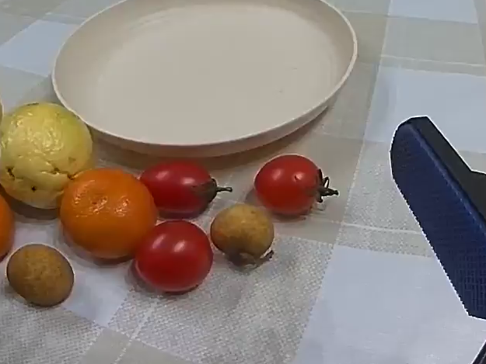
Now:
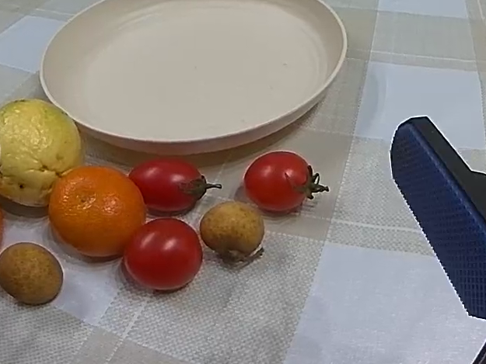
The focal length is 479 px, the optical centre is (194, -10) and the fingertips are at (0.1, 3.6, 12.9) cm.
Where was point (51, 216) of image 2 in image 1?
[63, 218]
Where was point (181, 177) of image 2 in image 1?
[192, 180]
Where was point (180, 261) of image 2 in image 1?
[189, 264]
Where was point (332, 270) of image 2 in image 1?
[340, 273]
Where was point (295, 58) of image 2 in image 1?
[305, 62]
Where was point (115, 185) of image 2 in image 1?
[126, 187]
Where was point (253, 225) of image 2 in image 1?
[263, 228]
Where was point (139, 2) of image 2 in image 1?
[151, 7]
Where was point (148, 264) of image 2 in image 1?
[158, 266]
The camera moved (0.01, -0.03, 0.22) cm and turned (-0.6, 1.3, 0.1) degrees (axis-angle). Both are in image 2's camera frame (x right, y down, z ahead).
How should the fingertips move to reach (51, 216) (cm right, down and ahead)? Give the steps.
Match in image 1: (63, 218)
Lens distortion: too large to triangulate
Depth ≈ 17.9 cm
Right of the camera ≈ -6.0 cm
Down from the camera ≈ 9.5 cm
From the fingertips = (right, down, depth) - fingertips = (-6.0, 9.5, 17.9) - (0.1, 3.6, 12.9) = (-6.1, 5.9, 5.0) cm
Between the fingers? no
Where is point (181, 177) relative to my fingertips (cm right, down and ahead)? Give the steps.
Match in image 1: (192, 180)
Lens distortion: too large to triangulate
Depth ≈ 20.1 cm
Right of the camera ≈ -0.6 cm
Down from the camera ≈ 8.3 cm
From the fingertips = (right, down, depth) - fingertips = (-0.6, 8.3, 20.1) - (0.1, 3.6, 12.9) = (-0.7, 4.7, 7.2) cm
Between the fingers? no
